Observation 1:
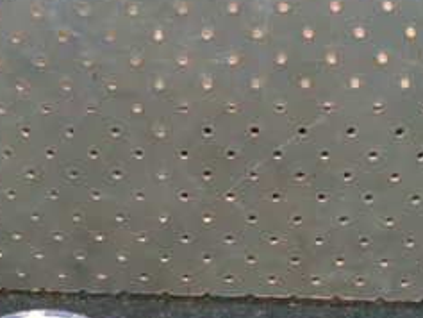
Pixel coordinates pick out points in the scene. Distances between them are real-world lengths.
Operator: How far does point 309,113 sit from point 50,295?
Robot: 19.1 centimetres
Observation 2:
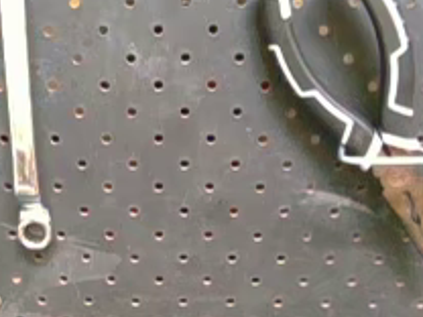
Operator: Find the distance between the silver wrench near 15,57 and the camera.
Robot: 31.4 centimetres
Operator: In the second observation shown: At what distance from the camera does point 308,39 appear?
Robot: 32.4 centimetres
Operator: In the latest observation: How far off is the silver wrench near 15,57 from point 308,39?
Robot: 13.9 centimetres
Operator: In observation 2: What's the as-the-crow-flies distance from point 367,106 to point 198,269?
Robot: 11.9 centimetres
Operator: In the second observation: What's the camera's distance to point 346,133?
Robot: 31.9 centimetres
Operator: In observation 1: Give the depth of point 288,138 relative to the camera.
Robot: 32.2 centimetres
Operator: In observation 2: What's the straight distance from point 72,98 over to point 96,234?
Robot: 7.3 centimetres
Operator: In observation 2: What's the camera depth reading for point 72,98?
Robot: 32.4 centimetres
